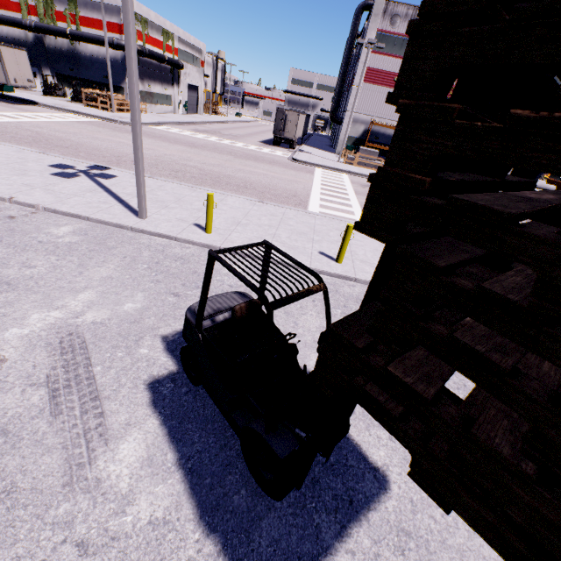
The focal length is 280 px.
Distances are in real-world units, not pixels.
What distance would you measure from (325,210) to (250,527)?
12.8 metres

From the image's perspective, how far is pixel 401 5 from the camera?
94.4 feet

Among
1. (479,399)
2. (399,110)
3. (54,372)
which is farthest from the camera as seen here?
(54,372)

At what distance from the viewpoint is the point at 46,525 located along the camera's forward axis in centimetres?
264

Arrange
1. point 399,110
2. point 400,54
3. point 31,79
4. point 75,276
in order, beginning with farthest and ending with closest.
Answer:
1. point 400,54
2. point 31,79
3. point 75,276
4. point 399,110

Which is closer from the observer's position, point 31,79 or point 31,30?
point 31,79

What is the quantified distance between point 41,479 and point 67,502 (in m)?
0.41

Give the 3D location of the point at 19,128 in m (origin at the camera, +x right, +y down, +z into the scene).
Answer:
(-15.83, -9.23, 17.03)

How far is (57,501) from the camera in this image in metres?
2.80

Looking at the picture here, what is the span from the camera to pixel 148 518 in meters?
2.82

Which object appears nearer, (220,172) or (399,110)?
(399,110)

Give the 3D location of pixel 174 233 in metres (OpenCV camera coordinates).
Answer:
(-3.04, -1.35, 8.08)

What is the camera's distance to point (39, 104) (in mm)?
26328

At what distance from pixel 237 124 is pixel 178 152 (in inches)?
1597

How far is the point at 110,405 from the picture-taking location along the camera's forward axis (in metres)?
3.71

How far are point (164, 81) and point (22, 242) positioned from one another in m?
45.6

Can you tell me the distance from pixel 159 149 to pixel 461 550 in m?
22.7

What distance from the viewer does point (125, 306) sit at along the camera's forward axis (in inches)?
211

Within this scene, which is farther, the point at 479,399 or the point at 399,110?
the point at 479,399

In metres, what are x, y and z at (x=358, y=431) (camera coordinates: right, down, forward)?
(1.12, 2.18, 4.04)

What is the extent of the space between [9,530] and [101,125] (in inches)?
1124

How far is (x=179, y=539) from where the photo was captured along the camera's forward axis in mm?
2730

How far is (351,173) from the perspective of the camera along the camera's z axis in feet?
84.0
